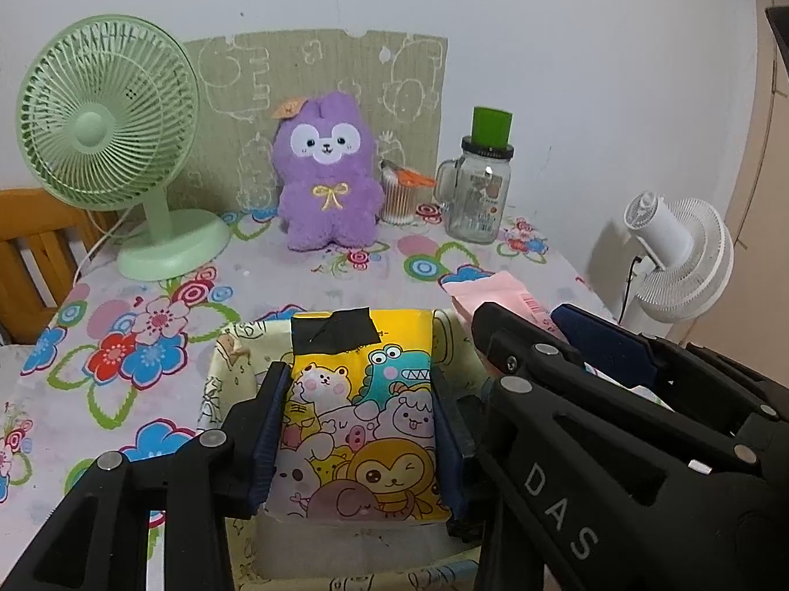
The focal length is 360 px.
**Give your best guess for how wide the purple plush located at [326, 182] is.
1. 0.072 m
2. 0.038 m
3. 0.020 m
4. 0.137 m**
4.

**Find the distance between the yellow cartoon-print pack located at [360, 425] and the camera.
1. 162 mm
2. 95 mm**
2.

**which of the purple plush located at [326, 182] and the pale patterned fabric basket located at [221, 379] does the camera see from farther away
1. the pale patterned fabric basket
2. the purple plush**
2.

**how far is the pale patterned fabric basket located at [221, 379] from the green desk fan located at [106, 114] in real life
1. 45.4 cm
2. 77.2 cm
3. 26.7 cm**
3.

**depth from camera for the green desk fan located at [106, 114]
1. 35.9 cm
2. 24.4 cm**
2.

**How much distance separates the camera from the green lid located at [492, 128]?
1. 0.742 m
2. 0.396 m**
2.

